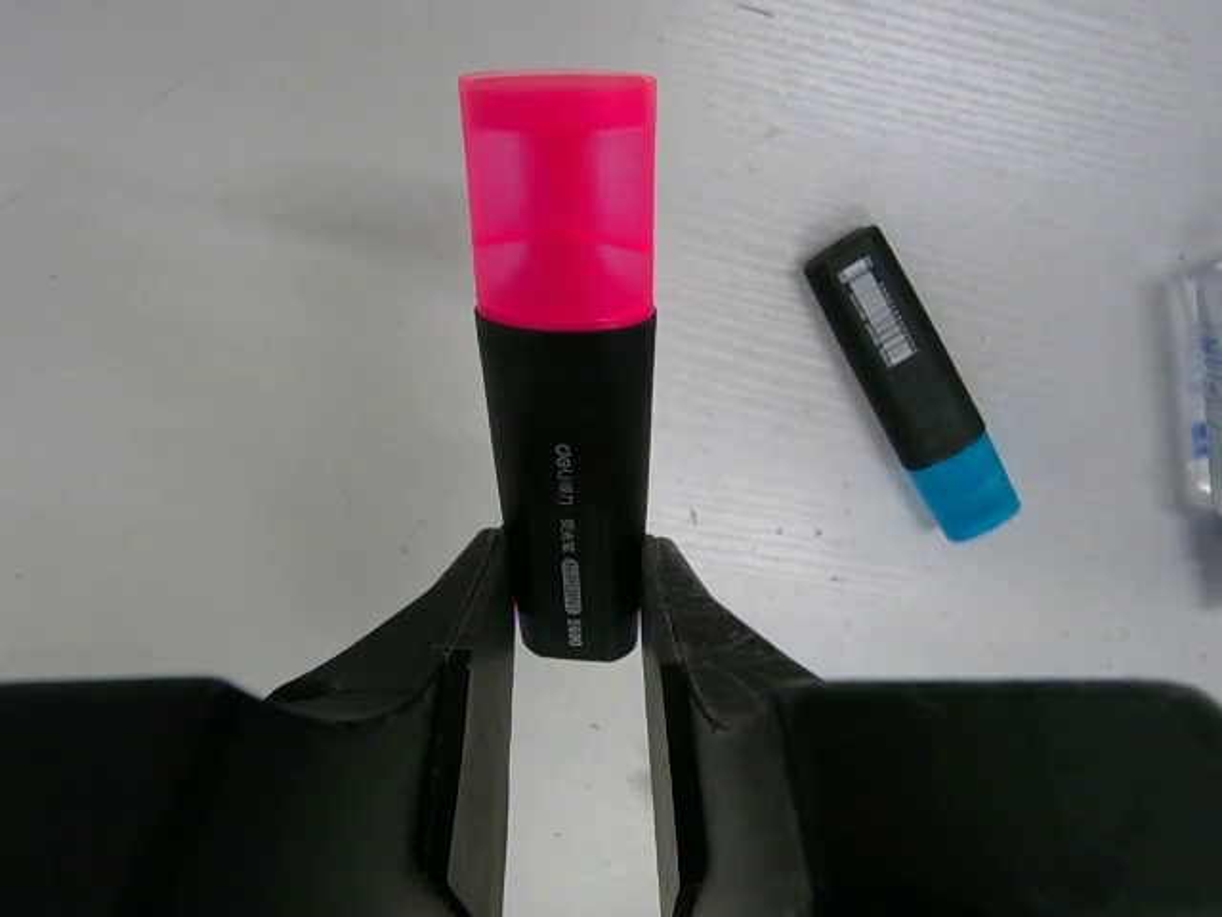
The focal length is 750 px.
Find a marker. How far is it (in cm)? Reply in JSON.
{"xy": [558, 142], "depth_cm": 9.4}
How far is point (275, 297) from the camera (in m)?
0.22
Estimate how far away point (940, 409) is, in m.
0.22
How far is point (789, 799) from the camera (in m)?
0.04
